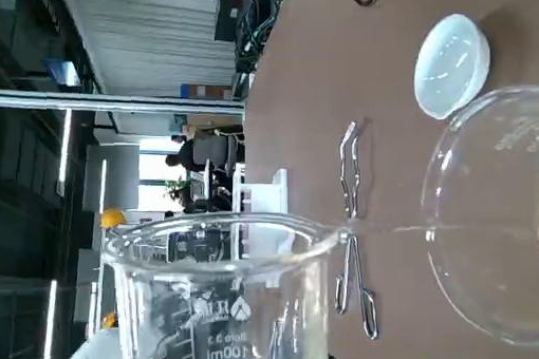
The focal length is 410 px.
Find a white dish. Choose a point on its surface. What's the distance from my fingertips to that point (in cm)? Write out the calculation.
Where the fingertips would meet: at (245, 332), depth ≈ 15.6 cm
White dish: at (452, 60), depth ≈ 27.2 cm
Forward = object depth − fingertip depth = 27.2 − 15.6 = 11.6 cm
Right of the fingertips ≈ 13.2 cm
Down from the fingertips ≈ -14.0 cm
Distance = √(forward² + right² + down²) = √(11.6² + 13.2² + (-14.0)²) = 22.5 cm
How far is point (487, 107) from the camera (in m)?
0.255
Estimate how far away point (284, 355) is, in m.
0.099
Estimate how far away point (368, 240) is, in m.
0.433
